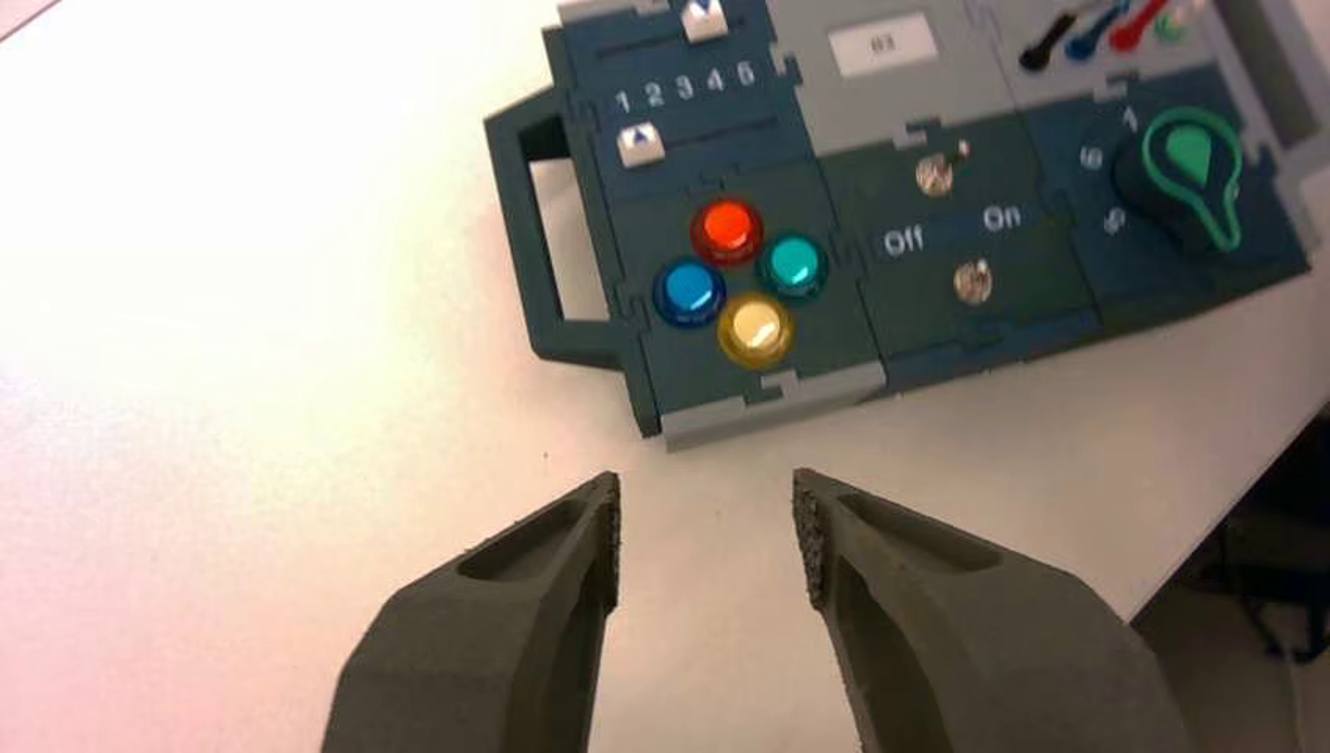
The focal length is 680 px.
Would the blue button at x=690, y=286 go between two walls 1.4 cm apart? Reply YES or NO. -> NO.
